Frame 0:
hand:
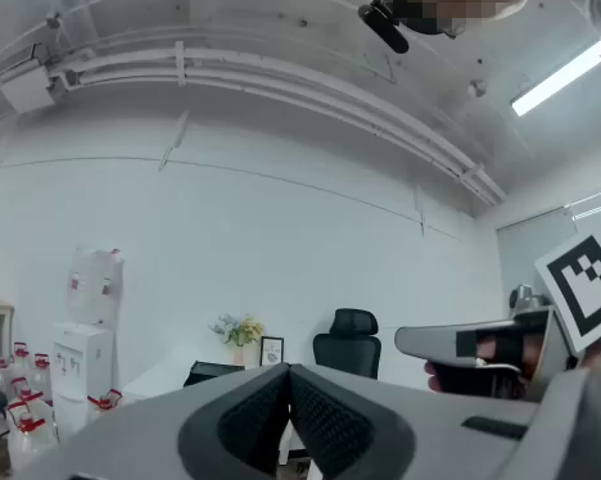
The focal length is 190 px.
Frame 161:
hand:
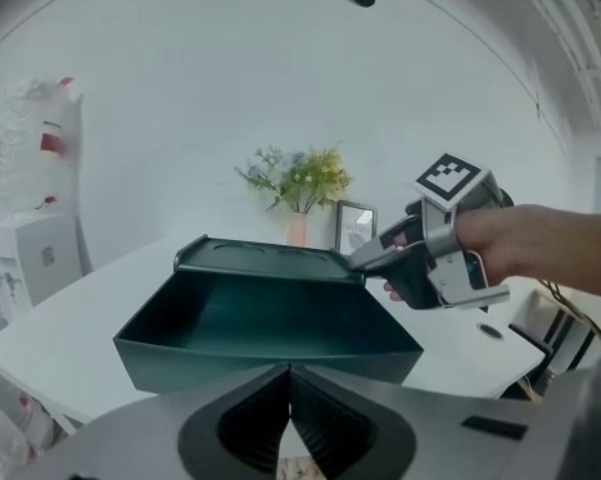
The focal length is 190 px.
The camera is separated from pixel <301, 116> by 0.60 m.
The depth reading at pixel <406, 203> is 0.73 m.
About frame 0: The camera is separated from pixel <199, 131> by 1.52 m.
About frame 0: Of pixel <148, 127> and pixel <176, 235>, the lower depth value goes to pixel <176, 235>.
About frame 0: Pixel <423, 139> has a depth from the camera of 1.72 m.
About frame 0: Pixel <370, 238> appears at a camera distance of 1.66 m.
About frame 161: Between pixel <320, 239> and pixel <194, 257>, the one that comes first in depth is pixel <194, 257>.
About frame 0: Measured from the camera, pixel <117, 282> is 0.95 m away.
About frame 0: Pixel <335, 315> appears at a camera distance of 1.20 m.
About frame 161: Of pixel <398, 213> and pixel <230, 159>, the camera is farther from pixel <398, 213>.
